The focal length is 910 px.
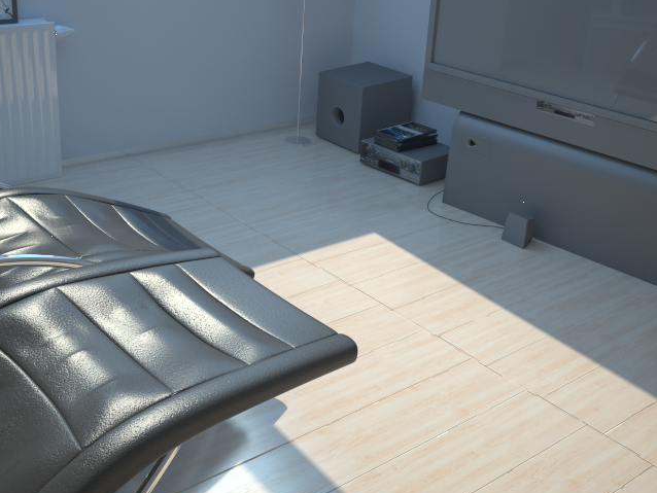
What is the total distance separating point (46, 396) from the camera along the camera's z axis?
73.6 inches

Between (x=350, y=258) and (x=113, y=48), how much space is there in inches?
71.3

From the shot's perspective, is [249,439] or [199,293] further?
[249,439]

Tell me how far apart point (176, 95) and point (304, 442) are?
2840mm

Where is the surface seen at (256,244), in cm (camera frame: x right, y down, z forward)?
(-32, -1, 412)

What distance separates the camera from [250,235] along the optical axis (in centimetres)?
421

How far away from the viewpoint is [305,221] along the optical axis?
14.4ft

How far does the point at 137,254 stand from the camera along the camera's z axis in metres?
2.74

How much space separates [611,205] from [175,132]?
8.20 ft

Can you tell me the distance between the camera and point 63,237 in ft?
9.40

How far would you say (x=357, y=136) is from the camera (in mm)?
5298

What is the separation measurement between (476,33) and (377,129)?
45.0 inches

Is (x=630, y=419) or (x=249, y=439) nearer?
(x=249, y=439)

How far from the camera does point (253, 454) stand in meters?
2.77

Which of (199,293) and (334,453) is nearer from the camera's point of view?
(199,293)

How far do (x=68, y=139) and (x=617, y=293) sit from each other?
287cm

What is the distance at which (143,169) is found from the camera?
4.92m

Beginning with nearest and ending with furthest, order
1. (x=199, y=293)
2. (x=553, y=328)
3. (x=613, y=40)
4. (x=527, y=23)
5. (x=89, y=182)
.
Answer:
(x=199, y=293) < (x=553, y=328) < (x=613, y=40) < (x=527, y=23) < (x=89, y=182)

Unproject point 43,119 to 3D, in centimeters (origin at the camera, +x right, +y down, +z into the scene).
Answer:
(-141, -63, 456)

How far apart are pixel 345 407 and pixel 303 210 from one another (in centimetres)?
167

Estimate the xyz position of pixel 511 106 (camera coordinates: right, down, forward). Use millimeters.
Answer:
(874, -669, 4307)

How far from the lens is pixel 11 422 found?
6.03 feet

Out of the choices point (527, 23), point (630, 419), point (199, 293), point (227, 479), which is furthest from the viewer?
point (527, 23)
